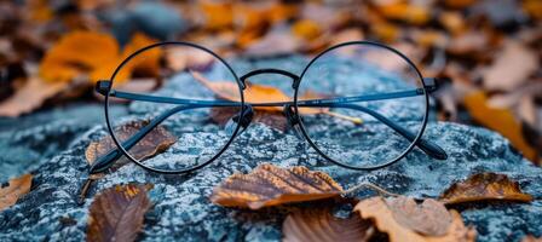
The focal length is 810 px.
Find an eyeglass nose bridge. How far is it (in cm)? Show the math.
Position in the image: (270, 71)
Edge pixels: (241, 76), (298, 76)
Span in pixels = 298 − 241 = 57 px
True span ≈ 2.3 cm
Distance from the camera = focal length × true span ÷ span in pixels = 810 × 2.3 ÷ 57 = 32.7 cm
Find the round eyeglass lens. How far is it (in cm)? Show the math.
Position in the image: (174, 107)
Edge pixels: (110, 127), (238, 85)
Span in pixels = √((238 − 110)² + (127 − 85)²) = 135 px
True span ≈ 5.7 cm
Distance from the camera = focal length × true span ÷ span in pixels = 810 × 5.7 ÷ 135 = 34.2 cm
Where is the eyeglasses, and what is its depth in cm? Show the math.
Position in the image: (224, 104)
Edge pixels: (105, 107), (427, 104)
Span in pixels = √((427 − 105)² + (107 − 104)²) = 322 px
True span ≈ 13.6 cm
Distance from the camera = focal length × true span ÷ span in pixels = 810 × 13.6 ÷ 322 = 34.2 cm
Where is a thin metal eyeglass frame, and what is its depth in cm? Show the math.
Position in the image: (241, 82)
Edge pixels: (105, 114), (427, 107)
Span in pixels = √((427 − 105)² + (114 − 107)²) = 322 px
True span ≈ 12.2 cm
Distance from the camera = focal length × true span ÷ span in pixels = 810 × 12.2 ÷ 322 = 30.7 cm
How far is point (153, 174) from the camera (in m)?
0.294
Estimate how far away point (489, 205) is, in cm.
27.9
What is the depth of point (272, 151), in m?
0.310
